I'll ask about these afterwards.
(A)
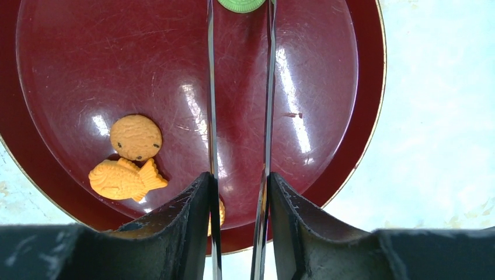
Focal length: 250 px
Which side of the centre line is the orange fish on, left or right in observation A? left
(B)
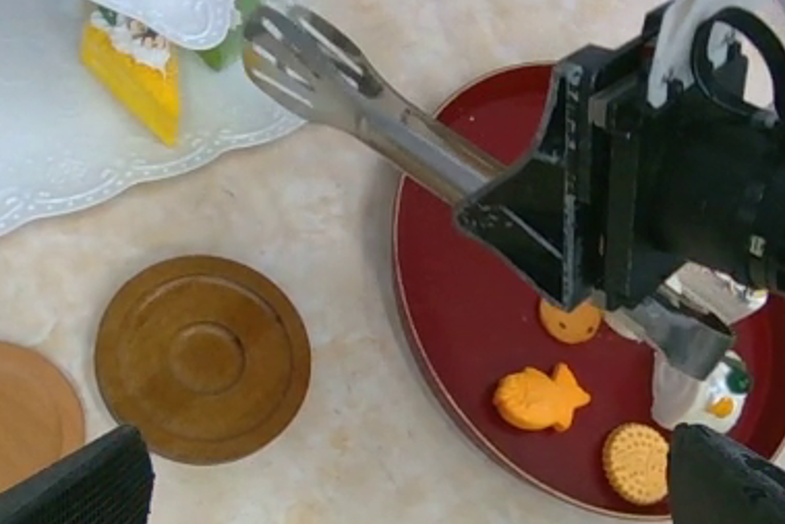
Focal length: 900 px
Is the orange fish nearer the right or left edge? right
